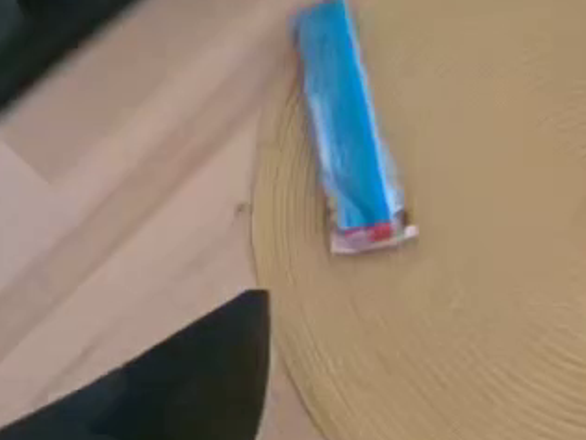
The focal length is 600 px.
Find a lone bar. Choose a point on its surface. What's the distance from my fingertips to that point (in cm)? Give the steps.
Where the fingertips would meet: at (432, 335), depth: about 10.9 cm
Lone bar: at (356, 132), depth: about 28.7 cm
Ahead = object depth - fingertip depth = 28.7 - 10.9 = 17.8 cm
Right of the fingertips: about -1.9 cm
Down from the fingertips: about -6.6 cm
Total distance = sqrt(ahead^2 + right^2 + down^2) = sqrt(17.8^2 + (-1.9)^2 + (-6.6)^2) = 19.1 cm
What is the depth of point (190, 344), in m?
0.083
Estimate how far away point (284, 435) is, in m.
0.269
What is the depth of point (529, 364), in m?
0.285
